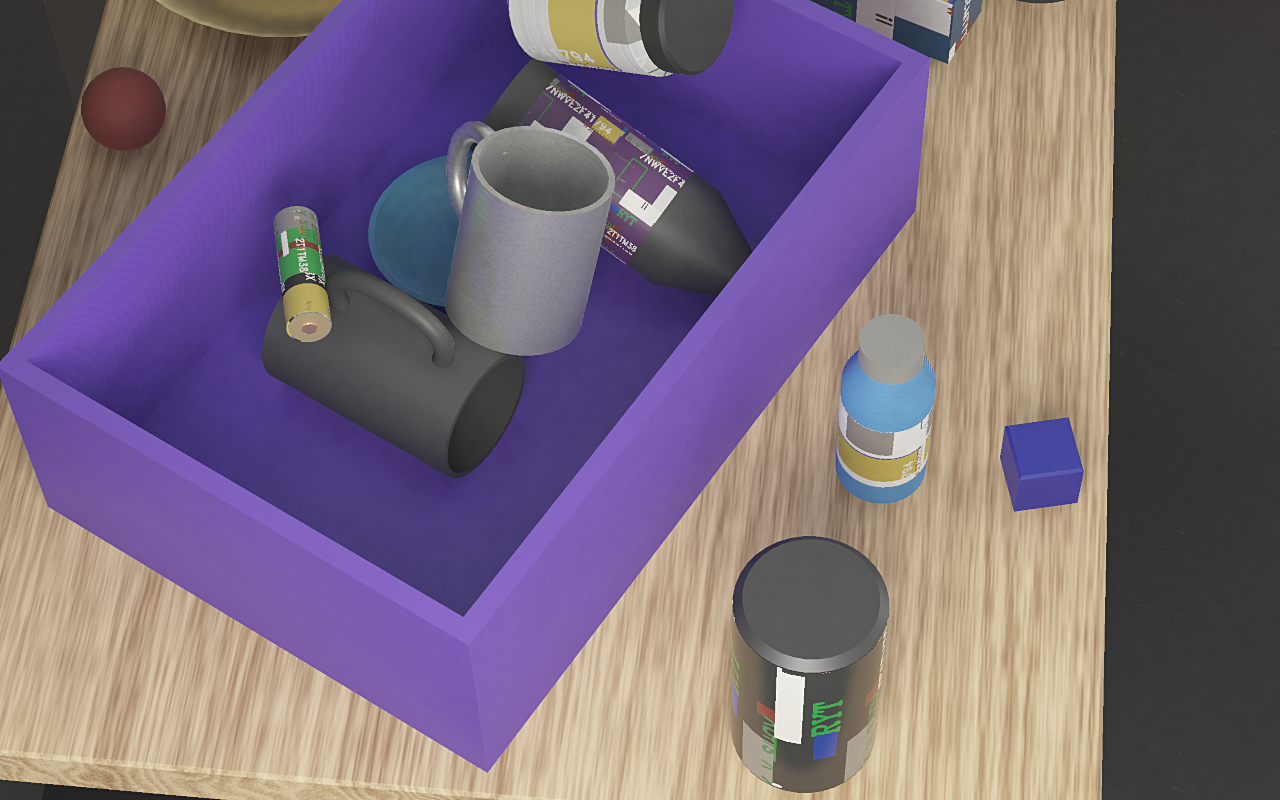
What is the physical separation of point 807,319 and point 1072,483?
5.98 inches

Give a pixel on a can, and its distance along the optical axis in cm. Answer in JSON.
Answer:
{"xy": [807, 662], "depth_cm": 117.2}

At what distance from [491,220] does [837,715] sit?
0.276 meters

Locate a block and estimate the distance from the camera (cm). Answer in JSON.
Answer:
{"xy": [1041, 464], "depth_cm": 132.9}

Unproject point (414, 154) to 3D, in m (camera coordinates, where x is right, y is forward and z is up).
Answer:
(-0.118, 1.475, 0.128)

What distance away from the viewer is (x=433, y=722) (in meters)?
1.273

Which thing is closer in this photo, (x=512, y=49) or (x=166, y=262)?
(x=166, y=262)

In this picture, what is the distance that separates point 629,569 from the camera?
1.320 m

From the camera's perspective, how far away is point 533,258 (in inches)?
50.92

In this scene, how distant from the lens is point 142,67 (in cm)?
151.6

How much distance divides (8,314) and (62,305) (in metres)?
0.677

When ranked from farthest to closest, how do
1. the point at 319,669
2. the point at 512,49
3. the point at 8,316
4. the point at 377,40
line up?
1. the point at 8,316
2. the point at 512,49
3. the point at 377,40
4. the point at 319,669

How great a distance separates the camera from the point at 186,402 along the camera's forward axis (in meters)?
1.392

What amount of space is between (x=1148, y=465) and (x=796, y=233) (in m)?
1.019

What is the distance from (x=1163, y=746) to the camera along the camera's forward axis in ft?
6.947

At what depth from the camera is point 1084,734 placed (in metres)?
1.285

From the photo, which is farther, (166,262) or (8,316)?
(8,316)

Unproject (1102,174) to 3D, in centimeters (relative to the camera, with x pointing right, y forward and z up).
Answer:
(23.9, 146.3, 11.7)

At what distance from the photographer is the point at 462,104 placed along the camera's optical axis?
149.3 centimetres
